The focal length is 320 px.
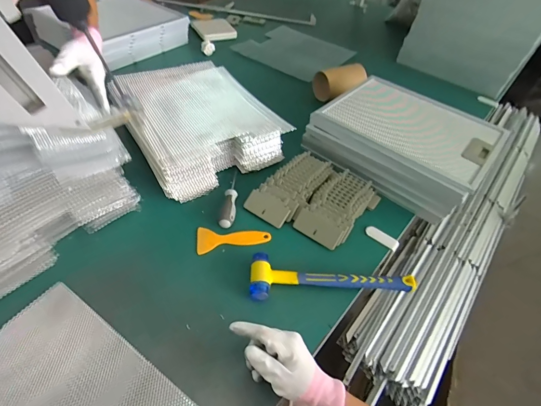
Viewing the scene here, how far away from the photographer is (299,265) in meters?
0.56

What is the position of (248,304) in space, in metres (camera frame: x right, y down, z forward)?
(-0.033, 0.156, 0.498)

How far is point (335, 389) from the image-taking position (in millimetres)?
395

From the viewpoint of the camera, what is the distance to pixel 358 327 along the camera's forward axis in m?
0.61

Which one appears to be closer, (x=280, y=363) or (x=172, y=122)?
(x=280, y=363)

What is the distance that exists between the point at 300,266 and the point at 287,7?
1.66 meters

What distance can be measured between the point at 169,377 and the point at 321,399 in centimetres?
19.2

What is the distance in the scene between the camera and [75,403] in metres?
0.44

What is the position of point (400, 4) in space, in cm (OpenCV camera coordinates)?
(57.7, -88.2, 146.0)

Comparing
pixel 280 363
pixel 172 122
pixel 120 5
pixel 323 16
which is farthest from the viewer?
pixel 323 16

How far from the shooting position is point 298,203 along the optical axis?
1.994 feet

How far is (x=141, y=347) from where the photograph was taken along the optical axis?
43.1 cm

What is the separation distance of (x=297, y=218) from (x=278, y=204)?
4.4 cm

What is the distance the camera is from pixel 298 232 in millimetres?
597

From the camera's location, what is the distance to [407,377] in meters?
0.57

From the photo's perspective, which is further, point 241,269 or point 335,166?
point 335,166

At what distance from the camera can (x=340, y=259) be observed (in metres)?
0.57

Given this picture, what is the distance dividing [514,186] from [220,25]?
1115mm

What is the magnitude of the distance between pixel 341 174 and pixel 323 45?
0.68m

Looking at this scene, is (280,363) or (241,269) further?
(241,269)

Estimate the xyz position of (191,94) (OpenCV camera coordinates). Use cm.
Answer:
(-18.7, -25.6, 76.7)

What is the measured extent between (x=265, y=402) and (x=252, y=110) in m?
0.56

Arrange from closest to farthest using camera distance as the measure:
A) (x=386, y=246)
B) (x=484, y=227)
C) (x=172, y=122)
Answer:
1. (x=386, y=246)
2. (x=172, y=122)
3. (x=484, y=227)
